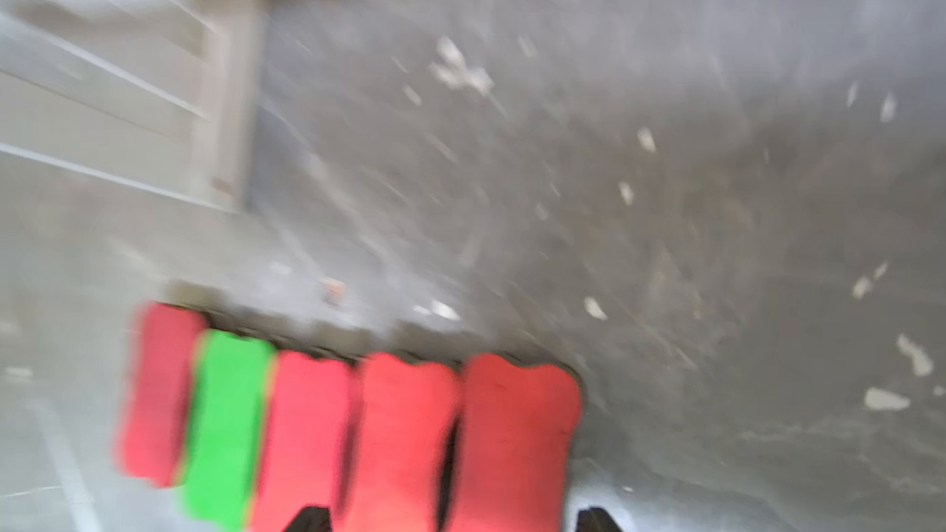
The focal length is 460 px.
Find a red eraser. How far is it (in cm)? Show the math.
Location: (519, 402)
Edge pixels: (454, 478), (563, 494)
Apparent size = √((563 − 454)² + (494 − 478)²) = 110 px
Real size ≈ 3.4 cm
Distance from the camera = focal length × real size ÷ apparent size = 460 × 3.4 ÷ 110 = 14.2 cm
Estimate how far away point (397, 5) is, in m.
0.191
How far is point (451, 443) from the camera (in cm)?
15.3
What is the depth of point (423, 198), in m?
0.181
